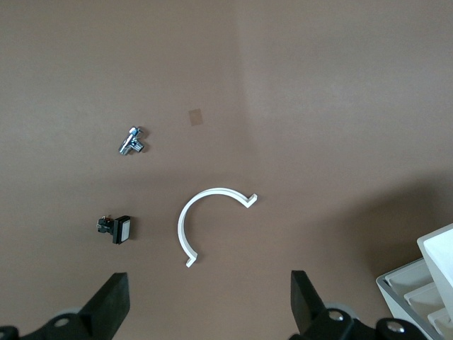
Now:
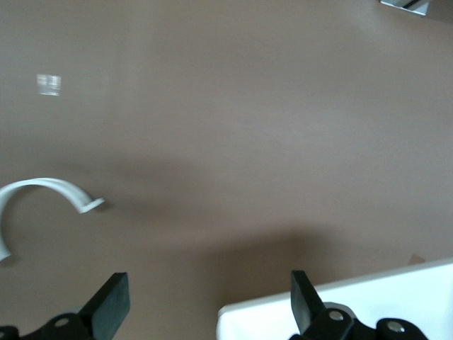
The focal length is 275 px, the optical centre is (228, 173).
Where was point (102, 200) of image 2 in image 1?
[256, 195]
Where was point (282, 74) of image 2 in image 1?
[379, 48]
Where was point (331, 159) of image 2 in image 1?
[442, 108]
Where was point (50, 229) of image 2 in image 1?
[222, 227]
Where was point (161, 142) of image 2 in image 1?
[291, 136]
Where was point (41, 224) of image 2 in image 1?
[215, 225]
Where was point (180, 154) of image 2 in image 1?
[308, 142]
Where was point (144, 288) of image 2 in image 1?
[304, 258]
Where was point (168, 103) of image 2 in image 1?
[289, 103]
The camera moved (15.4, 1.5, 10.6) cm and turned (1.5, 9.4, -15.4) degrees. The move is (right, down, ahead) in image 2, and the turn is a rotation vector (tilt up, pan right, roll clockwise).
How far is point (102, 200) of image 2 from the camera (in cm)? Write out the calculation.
In image 1: (256, 195)
Lens distortion: small
With the camera's turn undone = (256, 195) rotated by (-1.5, -9.4, 15.4) degrees = (203, 203)
Disparity in x = 203 - 102 = 101 px
Pixels from centre = 203 - 228 = -25 px
Depth = (focal length * move right - pixels from centre * move ahead) / disparity = (275 * 15.4 - (-25) * 10.6) / 101 = (4235 - (-265)) / 101 = 4500 / 101 = 44.6 cm
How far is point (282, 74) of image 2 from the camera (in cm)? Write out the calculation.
In image 1: (379, 48)
Lens distortion: small
With the camera's turn undone = (379, 48) rotated by (-1.5, -9.4, 15.4) degrees = (348, 101)
Disparity in x = 348 - 282 = 66 px
Pixels from centre = 348 - 228 = 120 px
Depth = (focal length * move right - pixels from centre * move ahead) / disparity = (275 * 15.4 - 120 * 10.6) / 66 = (4235 - 1272) / 66 = 2963 / 66 = 44.9 cm
